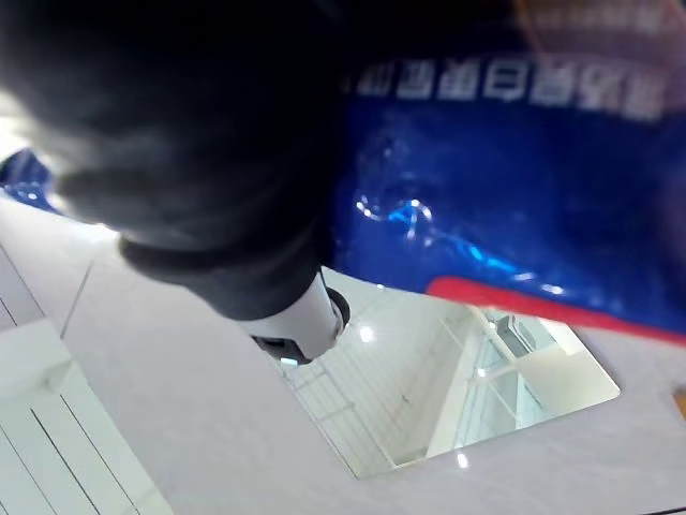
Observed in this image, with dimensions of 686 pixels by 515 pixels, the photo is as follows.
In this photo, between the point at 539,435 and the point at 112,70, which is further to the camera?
the point at 539,435

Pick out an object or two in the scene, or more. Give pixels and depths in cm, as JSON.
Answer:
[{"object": "blue tube", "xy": [482, 215], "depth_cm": 6.3}]

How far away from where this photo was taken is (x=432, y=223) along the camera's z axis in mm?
66

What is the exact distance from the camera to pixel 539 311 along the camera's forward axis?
0.219 feet

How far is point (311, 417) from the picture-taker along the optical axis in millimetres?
611

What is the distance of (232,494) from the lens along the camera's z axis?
73.6cm

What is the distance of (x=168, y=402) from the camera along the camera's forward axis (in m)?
0.751

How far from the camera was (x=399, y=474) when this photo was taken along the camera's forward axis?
613 mm

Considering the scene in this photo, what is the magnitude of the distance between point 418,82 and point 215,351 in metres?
0.641

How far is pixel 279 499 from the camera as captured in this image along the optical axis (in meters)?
0.657

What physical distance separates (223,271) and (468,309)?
49.5 cm

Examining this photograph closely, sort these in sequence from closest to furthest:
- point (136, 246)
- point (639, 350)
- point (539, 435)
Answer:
point (136, 246) < point (639, 350) < point (539, 435)

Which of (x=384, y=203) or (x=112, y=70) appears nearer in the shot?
(x=112, y=70)

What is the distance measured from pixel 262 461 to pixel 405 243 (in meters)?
0.718

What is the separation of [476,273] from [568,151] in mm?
26

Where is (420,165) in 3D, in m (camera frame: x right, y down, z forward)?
(0.017, -0.021, 0.065)

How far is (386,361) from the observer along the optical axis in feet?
1.848

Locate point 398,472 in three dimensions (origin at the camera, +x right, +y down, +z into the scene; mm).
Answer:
(121, 386, 613)
